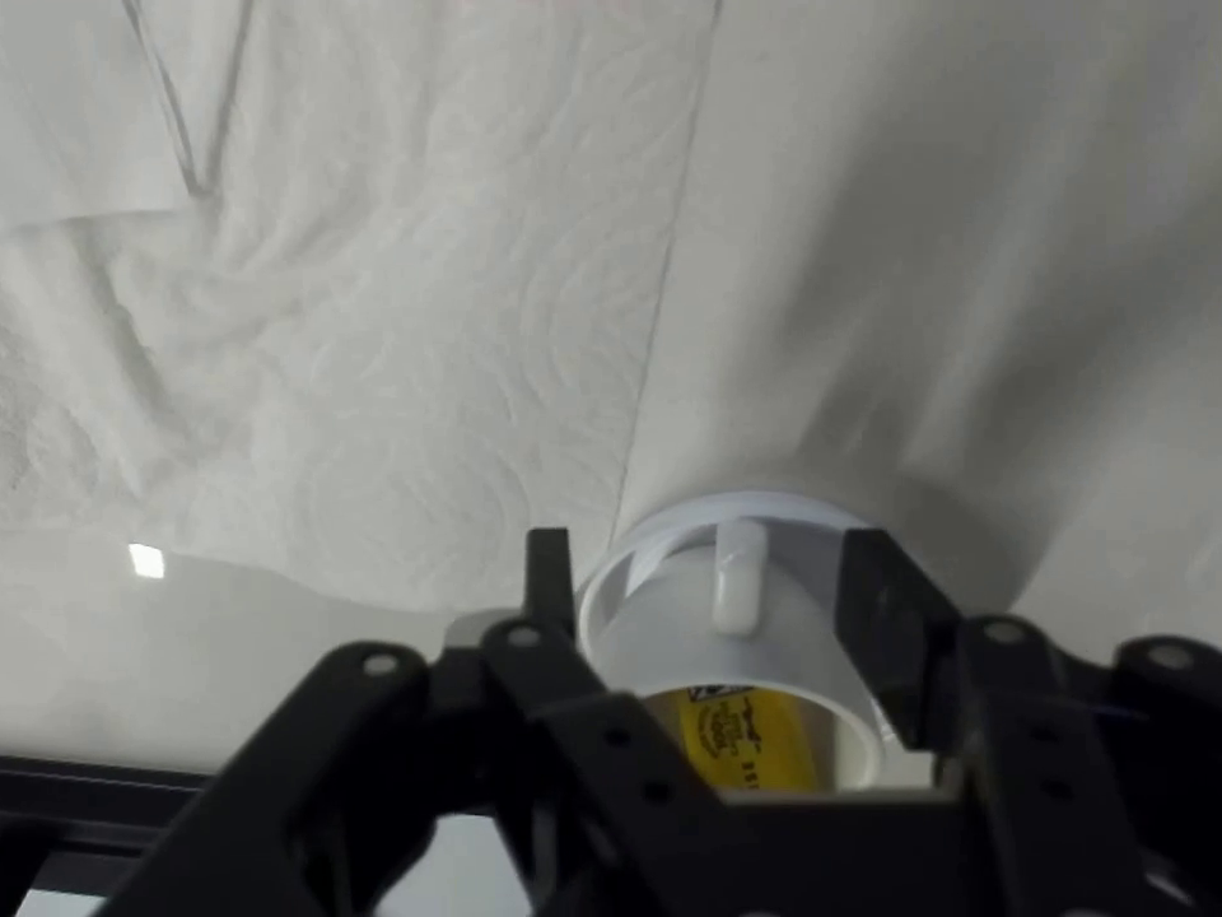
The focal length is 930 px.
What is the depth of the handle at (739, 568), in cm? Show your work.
True size ≈ 2.4 cm
Edges: (736, 636), (743, 517)
Apparent size = √((743 − 736)² + (636 − 517)²) = 119 px
Depth = focal length × true size ÷ apparent size = 930 × 2.4 ÷ 119 = 18.8 cm
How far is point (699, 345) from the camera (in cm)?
18.6
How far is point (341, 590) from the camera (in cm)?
24.5
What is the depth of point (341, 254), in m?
0.180
